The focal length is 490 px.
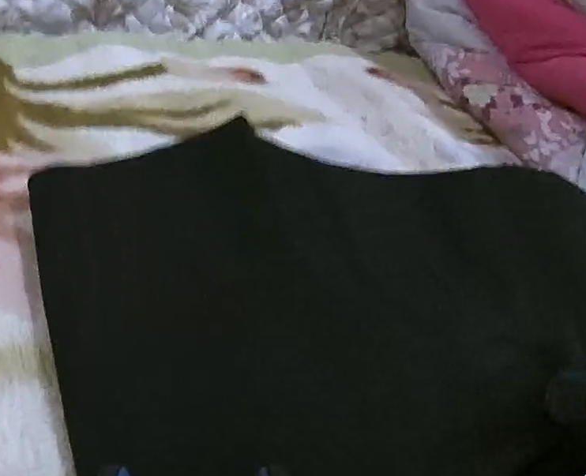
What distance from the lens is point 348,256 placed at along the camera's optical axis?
21.3 cm

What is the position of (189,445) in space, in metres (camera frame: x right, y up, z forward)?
(-0.029, -0.058, 0.125)

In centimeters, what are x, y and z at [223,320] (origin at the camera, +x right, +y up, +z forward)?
(-2.4, -2.8, 16.4)

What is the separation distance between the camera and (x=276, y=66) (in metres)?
0.45

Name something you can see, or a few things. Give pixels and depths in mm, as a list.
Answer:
- black pants (324, 314): 180 mm

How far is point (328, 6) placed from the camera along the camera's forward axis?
0.55m

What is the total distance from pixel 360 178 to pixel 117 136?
0.467ft

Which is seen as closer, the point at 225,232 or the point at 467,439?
the point at 467,439

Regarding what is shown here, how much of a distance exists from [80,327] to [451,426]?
5.29 inches

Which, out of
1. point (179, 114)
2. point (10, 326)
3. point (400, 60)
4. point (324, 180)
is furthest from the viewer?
point (400, 60)

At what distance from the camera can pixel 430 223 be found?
259 mm

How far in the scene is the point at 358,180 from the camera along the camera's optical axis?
0.889 ft

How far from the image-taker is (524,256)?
264 millimetres

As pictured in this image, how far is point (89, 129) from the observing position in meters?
0.28

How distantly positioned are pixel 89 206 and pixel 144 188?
0.03 meters

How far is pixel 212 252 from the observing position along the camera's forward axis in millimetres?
188

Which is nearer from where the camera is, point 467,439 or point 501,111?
point 467,439

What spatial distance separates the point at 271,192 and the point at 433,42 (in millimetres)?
468
